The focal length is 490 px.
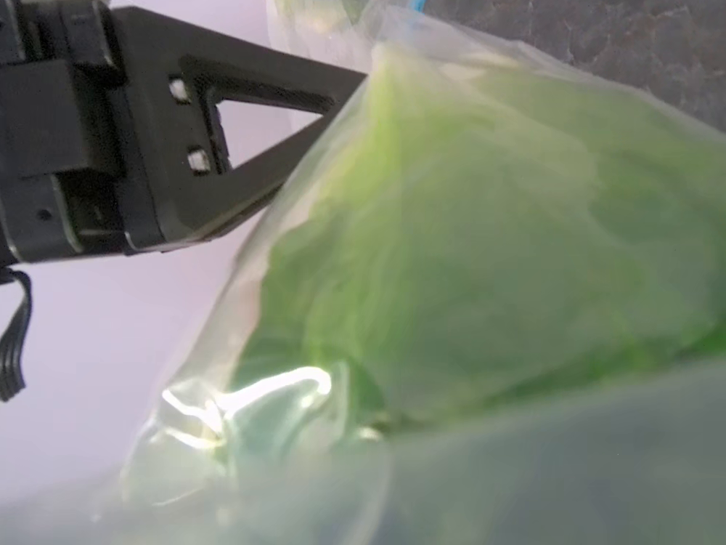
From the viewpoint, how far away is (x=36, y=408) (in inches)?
23.35

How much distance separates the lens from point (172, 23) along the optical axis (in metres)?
0.16

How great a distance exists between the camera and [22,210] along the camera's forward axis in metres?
0.14

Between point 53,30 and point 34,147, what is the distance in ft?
0.10

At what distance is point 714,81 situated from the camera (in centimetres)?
11.6

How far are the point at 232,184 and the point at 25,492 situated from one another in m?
0.59

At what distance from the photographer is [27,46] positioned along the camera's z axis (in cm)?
14.3

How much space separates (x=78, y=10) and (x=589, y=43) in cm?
16.2

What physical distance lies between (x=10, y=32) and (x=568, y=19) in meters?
0.18

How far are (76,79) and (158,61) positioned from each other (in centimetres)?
2.2

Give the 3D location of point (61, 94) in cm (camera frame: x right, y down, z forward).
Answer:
(-7.4, -4.3, 14.2)

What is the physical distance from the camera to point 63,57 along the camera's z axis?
14.7cm

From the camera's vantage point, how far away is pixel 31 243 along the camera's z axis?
146mm

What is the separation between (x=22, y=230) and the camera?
0.14 m

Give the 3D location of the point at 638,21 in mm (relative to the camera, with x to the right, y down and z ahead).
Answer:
(95, -81, 146)

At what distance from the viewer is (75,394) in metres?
0.60

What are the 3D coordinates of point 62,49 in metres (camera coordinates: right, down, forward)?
(-0.077, -0.056, 0.147)
